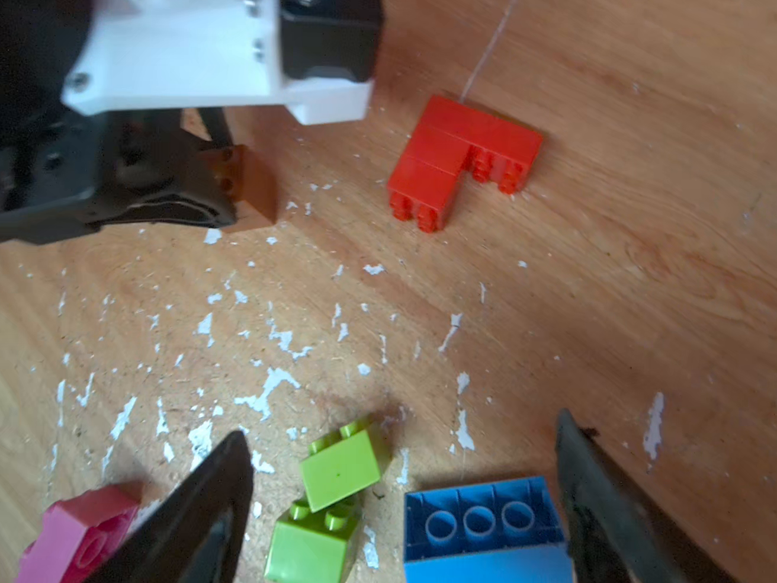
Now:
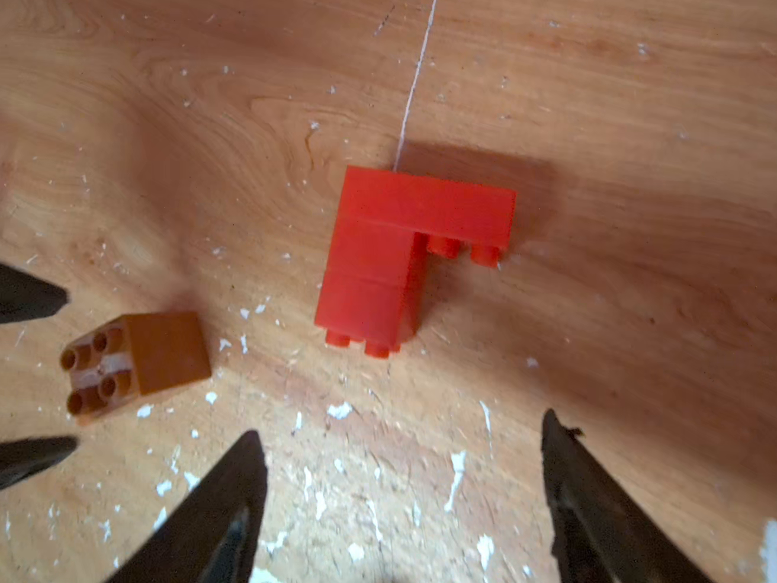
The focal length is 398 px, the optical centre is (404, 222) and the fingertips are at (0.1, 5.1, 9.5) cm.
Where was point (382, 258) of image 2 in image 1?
[444, 155]
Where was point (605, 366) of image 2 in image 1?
[571, 276]
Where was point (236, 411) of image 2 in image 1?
[290, 254]
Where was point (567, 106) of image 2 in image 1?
[580, 109]
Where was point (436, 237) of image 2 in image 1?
[484, 151]
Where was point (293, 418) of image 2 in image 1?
[335, 268]
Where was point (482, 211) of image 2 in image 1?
[519, 143]
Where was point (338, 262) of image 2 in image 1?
[412, 150]
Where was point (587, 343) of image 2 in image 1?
[562, 259]
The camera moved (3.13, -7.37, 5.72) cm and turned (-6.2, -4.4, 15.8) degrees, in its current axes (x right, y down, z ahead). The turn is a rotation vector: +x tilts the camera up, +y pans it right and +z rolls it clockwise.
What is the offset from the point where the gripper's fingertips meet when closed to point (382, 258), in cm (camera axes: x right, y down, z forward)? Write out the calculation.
Match in image 1: (444, 155)
Lens distortion: small
Without the rotation = (444, 155) rotated by (6.2, 4.4, -15.8) degrees = (450, 96)
Disparity in y = 96 − 258 = -162 px
Pixels from centre = 96 − 222 = -126 px
Depth = (focal length × move down − pixels from centre × move ahead) ÷ disparity = (398 × (-7.37) − (-126) × 5.72) ÷ (-162) = (-2933.26 − (-720.72)) ÷ (-162) = -2212.54 ÷ (-162) = 13.7 cm
Right of the camera = (x − centre x) × depth ÷ focal length = (382 − 404) × 13.7 ÷ 398 = -0.8 cm
Down from the camera = (y − centre y) × depth ÷ focal length = (258 − 222) × 13.7 ÷ 398 = 1.2 cm
Offset = (right, down, depth) − fingertips = (-0.8, 1.2, 13.7) − (0.1, 5.1, 9.5) = (-0.9, -3.9, 4.2) cm
Would closing now pinch that exact spot? no
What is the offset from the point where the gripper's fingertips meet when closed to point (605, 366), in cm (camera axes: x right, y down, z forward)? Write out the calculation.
Match in image 1: (571, 276)
Lens distortion: small
Without the rotation = (571, 276) rotated by (6.2, 4.4, -15.8) degrees = (610, 181)
Disparity in y = 181 − 366 = -185 px
Pixels from centre = 181 − 222 = -41 px
Depth = (focal length × move down − pixels from centre × move ahead) ÷ disparity = (398 × (-7.37) − (-41) × 5.72) ÷ (-185) = (-2933.26 − (-234.52)) ÷ (-185) = -2698.74 ÷ (-185) = 14.6 cm
Right of the camera ≈ 7.4 cm
Down from the camera ≈ 4.9 cm
Offset = (right, down, depth) − fingertips = (7.4, 4.9, 14.6) − (0.1, 5.1, 9.5) = (7.3, -0.2, 5.1) cm
Would closing now pinch that exact spot? no
